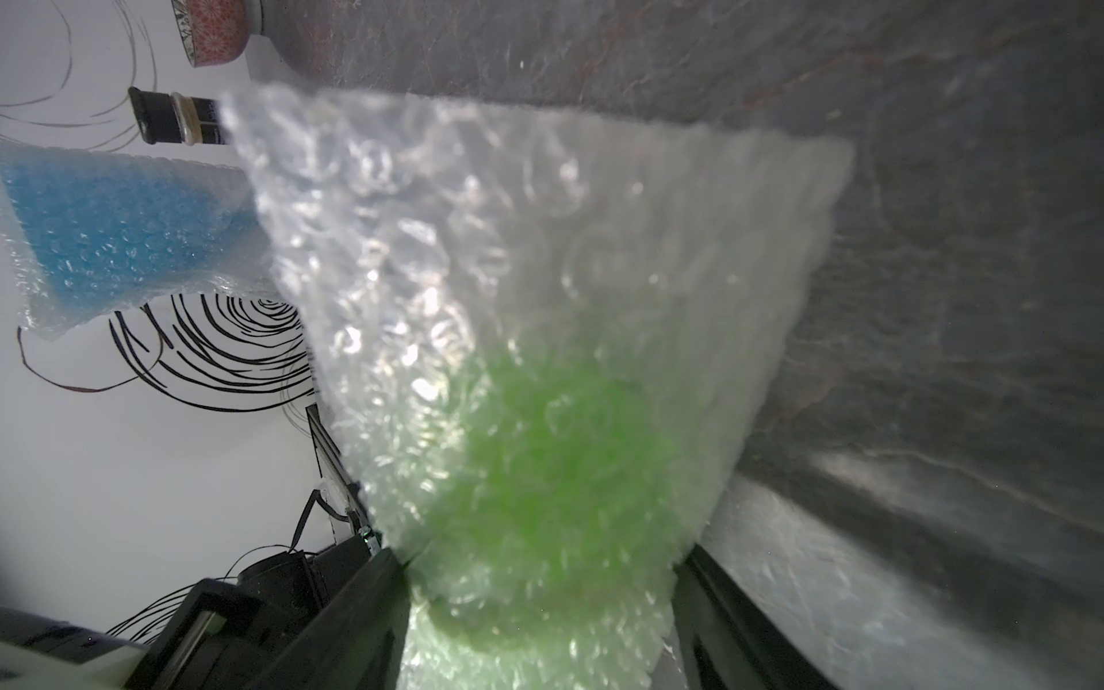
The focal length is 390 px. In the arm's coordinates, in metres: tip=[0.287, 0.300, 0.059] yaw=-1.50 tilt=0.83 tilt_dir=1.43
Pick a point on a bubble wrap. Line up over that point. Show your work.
Bubble wrap: at (121, 228)
Where the gripper would land: (661, 469)
Gap right in the image: about -0.297 m
Gap up in the image: about 0.067 m
Image right, in the arm's axes = (cos(yaw), sin(yaw)) = (cos(-1.50), sin(-1.50)) = (0.071, -0.997)
Image up, in the arm's axes = (-sin(yaw), cos(yaw)) = (0.997, 0.071)
Move = gap right * image right + gap up * image up = -0.297 * (0.071, -0.997) + 0.067 * (0.997, 0.071) = (0.046, 0.301) m
New position = tip + move = (0.287, 0.300) + (0.046, 0.301) = (0.333, 0.601) m
Distance to move = sqrt(0.046^2 + 0.301^2) = 0.304 m
Already lined up (within 0.02 m)? 0.304 >= 0.02, so no
